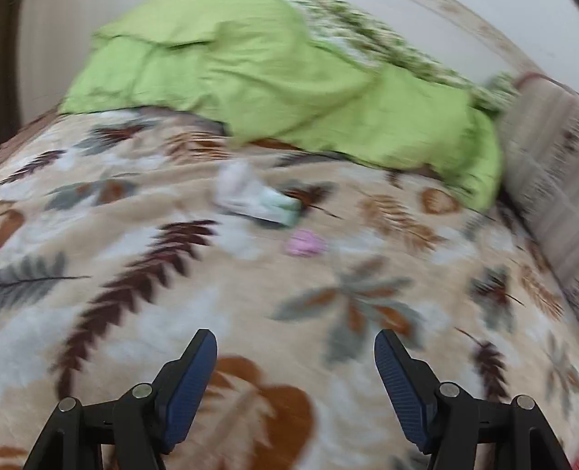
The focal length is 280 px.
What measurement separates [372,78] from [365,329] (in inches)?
20.68

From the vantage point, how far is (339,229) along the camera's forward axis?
361 mm

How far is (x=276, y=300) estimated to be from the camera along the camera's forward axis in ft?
0.828

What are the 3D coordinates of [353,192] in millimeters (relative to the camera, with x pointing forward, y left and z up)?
(450, -104, 71)

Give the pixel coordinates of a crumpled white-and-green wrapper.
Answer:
(257,198)

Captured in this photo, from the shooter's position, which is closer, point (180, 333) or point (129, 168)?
point (180, 333)

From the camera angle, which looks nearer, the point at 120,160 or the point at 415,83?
the point at 120,160

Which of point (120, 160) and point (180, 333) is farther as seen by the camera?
point (120, 160)

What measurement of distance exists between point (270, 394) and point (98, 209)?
0.254 meters

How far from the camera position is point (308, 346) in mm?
222

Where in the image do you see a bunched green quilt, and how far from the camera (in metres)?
(279, 75), 0.455 metres

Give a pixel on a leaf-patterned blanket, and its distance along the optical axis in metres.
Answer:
(252, 285), 0.258 metres

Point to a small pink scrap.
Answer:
[308, 243]

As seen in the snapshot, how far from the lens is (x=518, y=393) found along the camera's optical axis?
0.666ft

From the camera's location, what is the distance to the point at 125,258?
9.36 inches

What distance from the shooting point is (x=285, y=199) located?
332mm

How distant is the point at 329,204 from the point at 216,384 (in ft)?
0.958

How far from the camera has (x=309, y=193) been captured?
406mm

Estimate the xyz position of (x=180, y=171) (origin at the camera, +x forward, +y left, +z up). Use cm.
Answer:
(36.0, 14.9, 8.9)

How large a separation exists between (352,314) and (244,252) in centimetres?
12.5

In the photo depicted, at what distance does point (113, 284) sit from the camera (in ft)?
0.698
